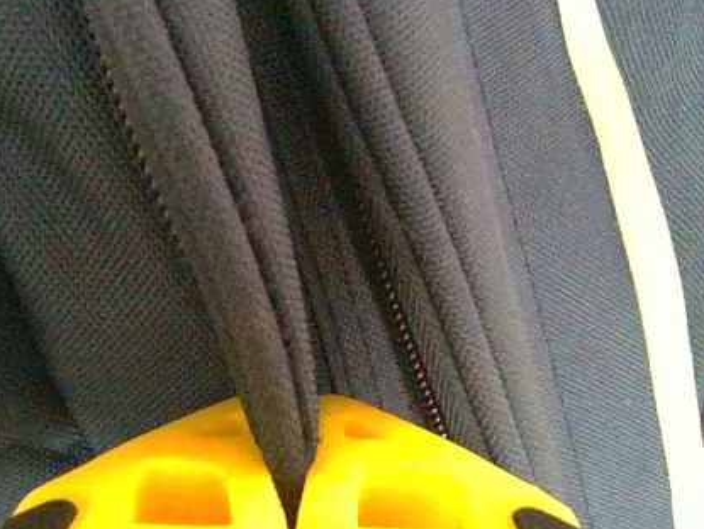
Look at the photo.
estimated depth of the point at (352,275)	8.3 cm.
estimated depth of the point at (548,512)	6.7 cm.
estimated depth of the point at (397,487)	7.3 cm.
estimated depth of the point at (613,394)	12.5 cm.
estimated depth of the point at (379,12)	6.8 cm.
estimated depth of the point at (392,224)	7.8 cm.
